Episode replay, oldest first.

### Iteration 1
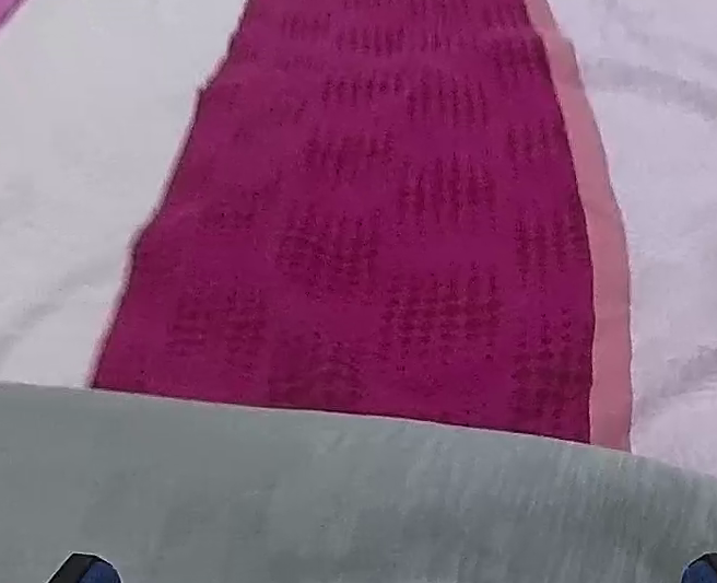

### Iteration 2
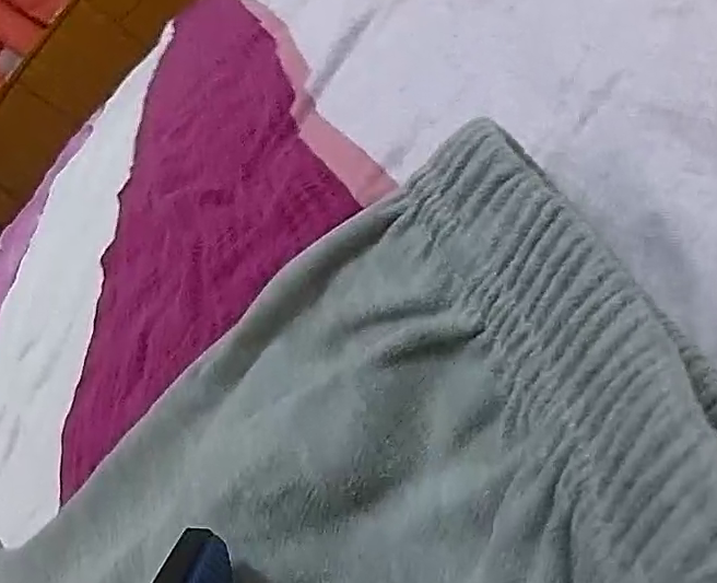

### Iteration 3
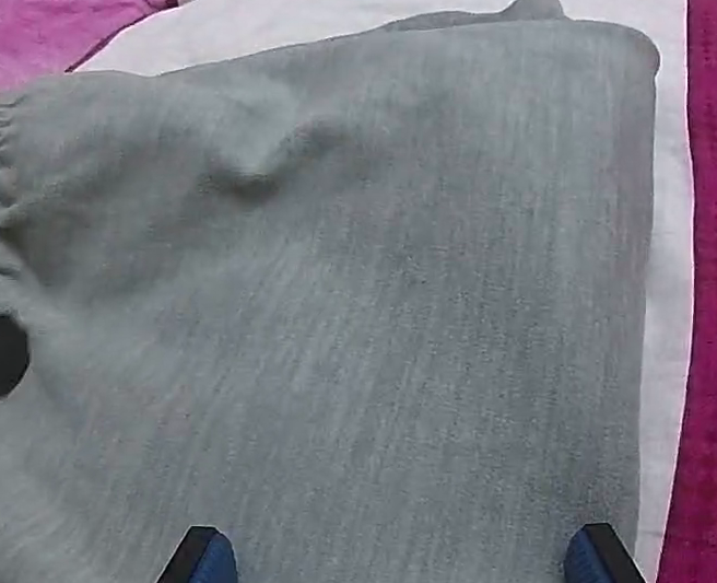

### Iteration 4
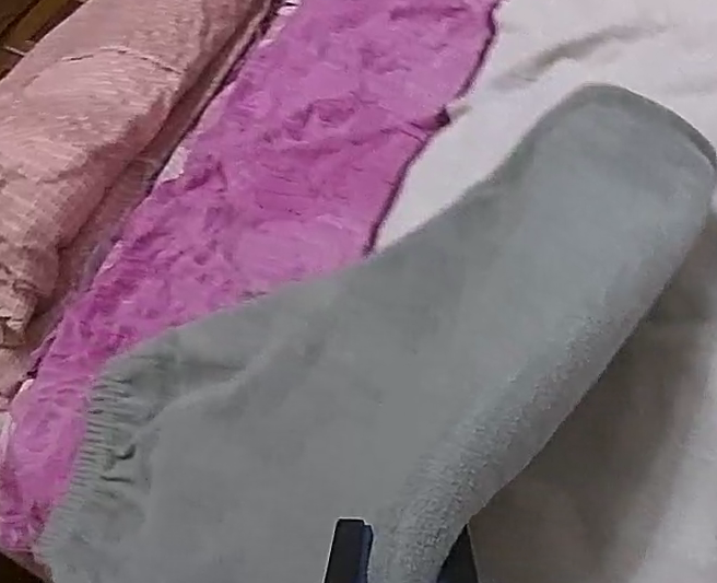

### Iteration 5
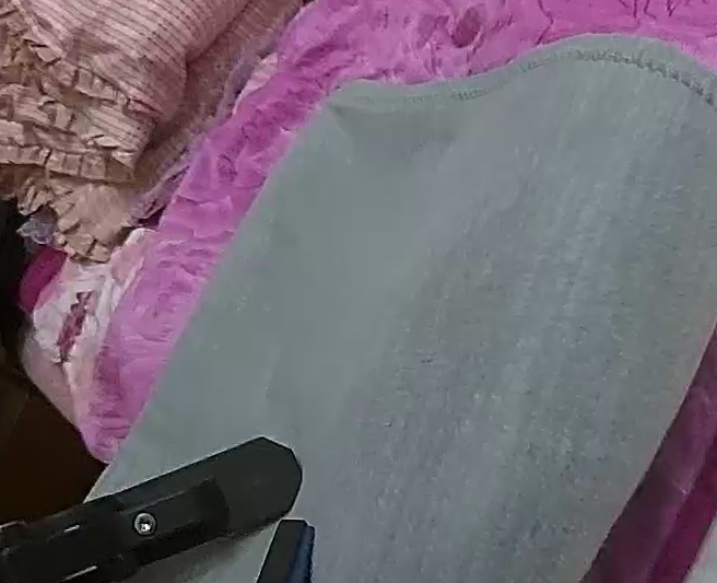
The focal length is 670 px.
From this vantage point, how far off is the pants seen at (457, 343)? 4.1 in.
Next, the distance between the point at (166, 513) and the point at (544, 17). Around 9.0 in.
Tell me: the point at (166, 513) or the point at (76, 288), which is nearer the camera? I'd say the point at (166, 513).
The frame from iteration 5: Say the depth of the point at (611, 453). Maybe 3.6 in.
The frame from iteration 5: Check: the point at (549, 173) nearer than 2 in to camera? no
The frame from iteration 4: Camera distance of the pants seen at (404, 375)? I'd estimate 8.9 in.
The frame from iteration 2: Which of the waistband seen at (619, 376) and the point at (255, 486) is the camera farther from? The farther one is the point at (255, 486).
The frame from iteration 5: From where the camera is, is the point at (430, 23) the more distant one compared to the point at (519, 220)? yes
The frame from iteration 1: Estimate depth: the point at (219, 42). It's 15.1 in away.
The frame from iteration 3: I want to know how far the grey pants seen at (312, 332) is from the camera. Looks like 5.7 in.
